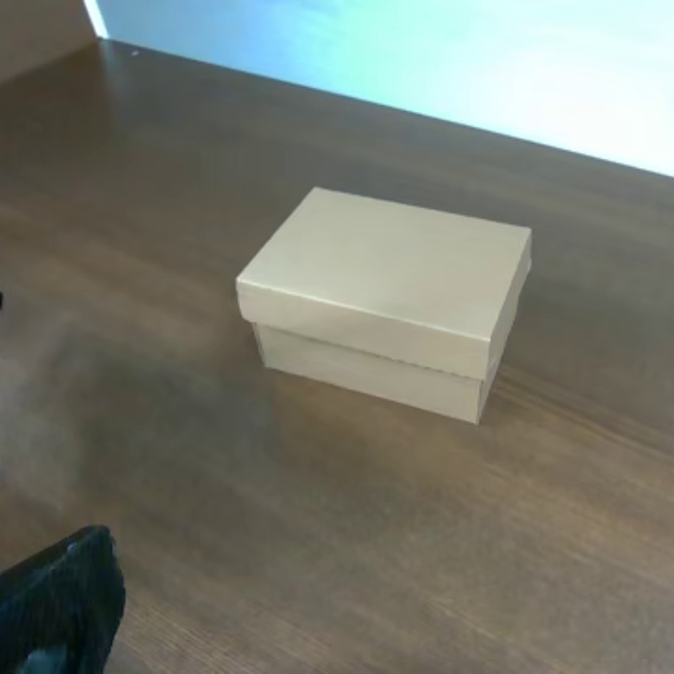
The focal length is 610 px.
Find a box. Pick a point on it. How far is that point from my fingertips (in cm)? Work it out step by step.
Where the fingertips would meet: pixel (414, 558), depth ≈ 9.5 cm
Box: pixel (380, 281), depth ≈ 45.3 cm
Ahead = object depth - fingertip depth = 45.3 - 9.5 = 35.8 cm
Right of the fingertips ≈ -2.6 cm
Down from the fingertips ≈ -7.4 cm
Straight-line distance = √(ahead² + right² + down²) = √(35.8² + (-2.6)² + (-7.4)²) = 36.6 cm
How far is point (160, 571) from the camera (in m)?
0.405
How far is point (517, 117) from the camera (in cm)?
79.8
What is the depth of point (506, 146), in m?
0.797
